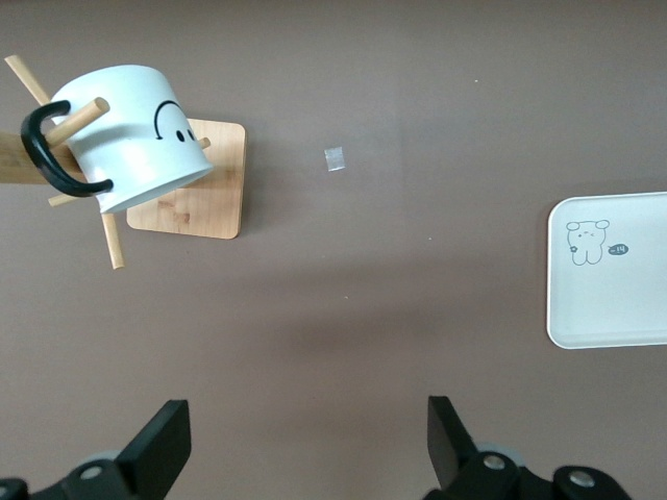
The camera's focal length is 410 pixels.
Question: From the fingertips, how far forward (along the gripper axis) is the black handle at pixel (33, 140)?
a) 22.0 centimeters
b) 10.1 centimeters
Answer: b

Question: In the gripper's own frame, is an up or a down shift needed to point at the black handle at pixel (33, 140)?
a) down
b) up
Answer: b

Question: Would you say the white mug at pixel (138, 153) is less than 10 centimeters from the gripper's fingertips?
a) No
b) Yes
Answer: a

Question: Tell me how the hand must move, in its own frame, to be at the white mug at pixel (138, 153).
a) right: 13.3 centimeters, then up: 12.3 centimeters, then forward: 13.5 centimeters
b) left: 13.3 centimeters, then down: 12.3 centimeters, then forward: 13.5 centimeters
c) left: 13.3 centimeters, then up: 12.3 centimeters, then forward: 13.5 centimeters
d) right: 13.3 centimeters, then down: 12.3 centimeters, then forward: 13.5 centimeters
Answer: c

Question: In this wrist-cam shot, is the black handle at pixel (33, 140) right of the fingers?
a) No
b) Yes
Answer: a

